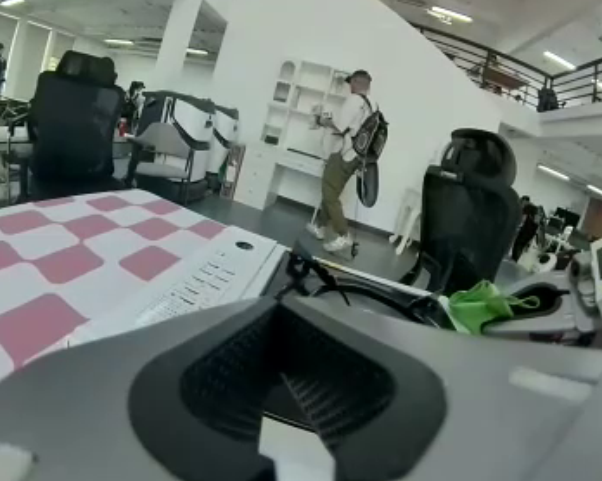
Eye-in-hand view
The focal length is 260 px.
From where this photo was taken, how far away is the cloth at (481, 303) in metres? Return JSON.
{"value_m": 0.27}
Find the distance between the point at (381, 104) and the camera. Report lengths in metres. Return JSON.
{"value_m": 2.87}
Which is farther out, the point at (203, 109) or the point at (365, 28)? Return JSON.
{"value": "point at (365, 28)"}
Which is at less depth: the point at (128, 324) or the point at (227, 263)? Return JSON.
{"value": "point at (128, 324)"}
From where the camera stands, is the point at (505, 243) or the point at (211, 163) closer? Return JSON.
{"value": "point at (505, 243)"}
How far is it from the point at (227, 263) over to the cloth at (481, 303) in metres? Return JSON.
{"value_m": 0.28}
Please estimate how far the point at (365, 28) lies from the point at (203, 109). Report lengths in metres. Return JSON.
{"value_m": 2.32}
